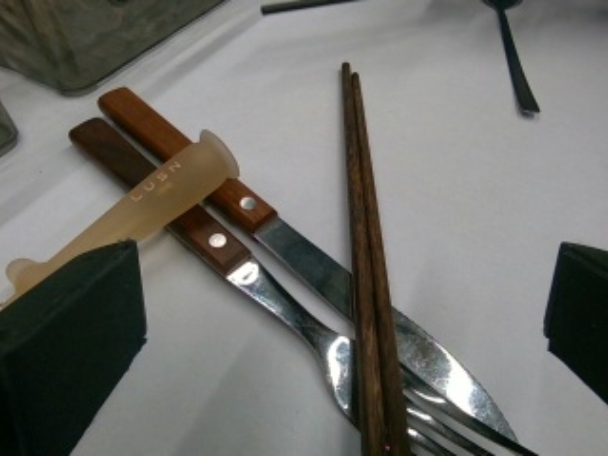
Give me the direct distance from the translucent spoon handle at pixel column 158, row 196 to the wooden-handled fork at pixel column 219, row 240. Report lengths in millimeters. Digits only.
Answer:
25
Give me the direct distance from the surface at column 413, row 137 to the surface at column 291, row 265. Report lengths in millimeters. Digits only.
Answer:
98
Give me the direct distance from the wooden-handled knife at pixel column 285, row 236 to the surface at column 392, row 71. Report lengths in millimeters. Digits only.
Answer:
138
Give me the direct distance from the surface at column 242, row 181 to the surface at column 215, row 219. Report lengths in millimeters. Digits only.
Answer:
30
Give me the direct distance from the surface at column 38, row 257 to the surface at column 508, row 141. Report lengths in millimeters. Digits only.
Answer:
211
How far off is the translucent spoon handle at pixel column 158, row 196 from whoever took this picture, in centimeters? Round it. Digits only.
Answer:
14
